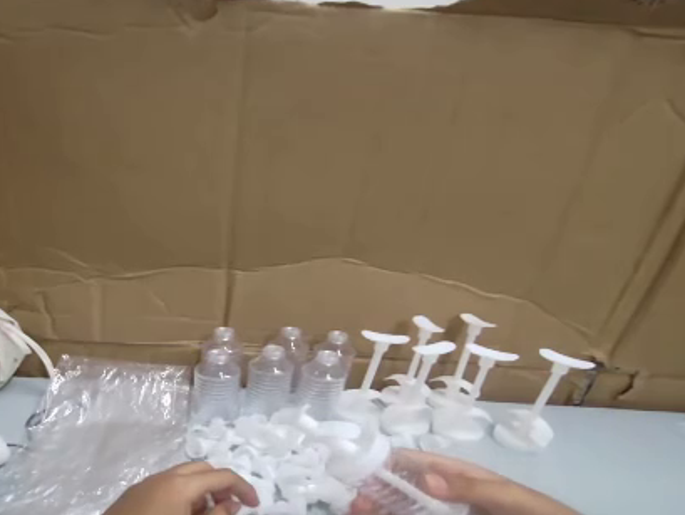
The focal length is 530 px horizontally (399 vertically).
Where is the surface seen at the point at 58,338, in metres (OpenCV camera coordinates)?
(-0.309, 0.114, 0.516)

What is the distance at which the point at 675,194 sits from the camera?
22.61 inches

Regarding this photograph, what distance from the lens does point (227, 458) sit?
40.5 centimetres

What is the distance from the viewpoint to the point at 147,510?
0.264 m

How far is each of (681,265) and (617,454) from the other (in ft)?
0.895

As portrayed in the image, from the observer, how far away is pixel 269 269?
547 mm

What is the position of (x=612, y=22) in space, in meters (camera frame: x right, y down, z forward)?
(0.193, -0.228, 0.506)

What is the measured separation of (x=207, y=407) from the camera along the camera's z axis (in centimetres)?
46.2

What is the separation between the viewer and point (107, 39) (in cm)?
43.5

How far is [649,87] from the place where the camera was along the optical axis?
536 millimetres

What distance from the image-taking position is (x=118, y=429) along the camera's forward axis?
41.2cm

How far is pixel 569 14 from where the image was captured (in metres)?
0.495

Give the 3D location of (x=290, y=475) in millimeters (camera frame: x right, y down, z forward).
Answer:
(-41, 232, 394)
